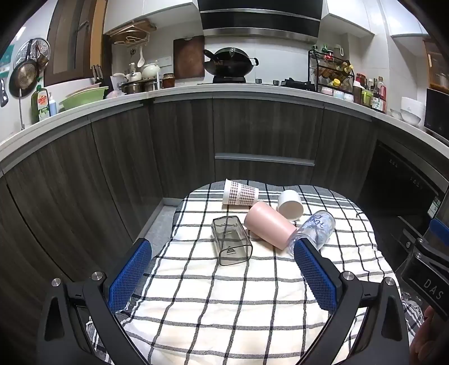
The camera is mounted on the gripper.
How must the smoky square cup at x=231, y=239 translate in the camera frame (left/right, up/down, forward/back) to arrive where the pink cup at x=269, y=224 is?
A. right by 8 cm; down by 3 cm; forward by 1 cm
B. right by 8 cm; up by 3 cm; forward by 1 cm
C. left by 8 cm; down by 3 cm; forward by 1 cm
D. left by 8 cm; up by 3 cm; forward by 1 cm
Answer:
B
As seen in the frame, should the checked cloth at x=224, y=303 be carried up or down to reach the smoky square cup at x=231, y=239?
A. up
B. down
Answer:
A
